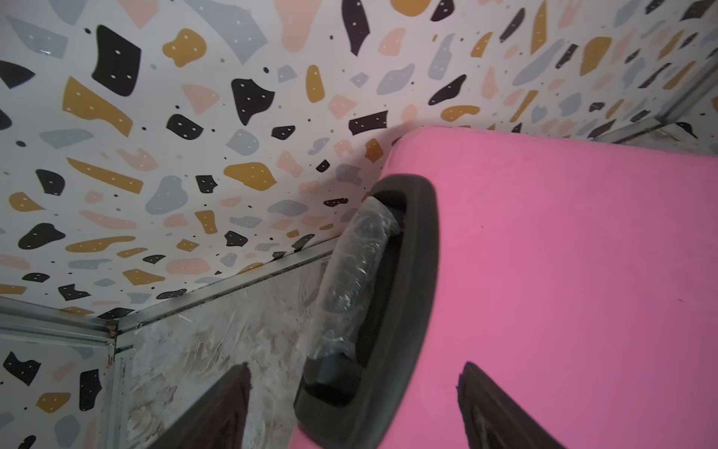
<question>how far is the spot at <181, 41> from the spot at <118, 279> in real life
In centimeters, please. No need to be exact. Leave out the unit.</question>
<answer>35</answer>
<question>Distance from camera to the spot at <181, 41>: does it exceed 48 centimetres?</question>
<answer>no</answer>
<question>distance from camera to the spot at <599, 320> in centimeters? No need to be exact. Leave out the unit.</question>
<answer>17</answer>
<question>i need the depth for the spot at <232, 360>
In centimeters, please. No need to be exact. Leave out the unit.</question>
<answer>39</answer>
<question>Given the spot at <544, 396> and the spot at <118, 279>, return the one closer to the camera.</question>
<answer>spot at <544, 396></answer>
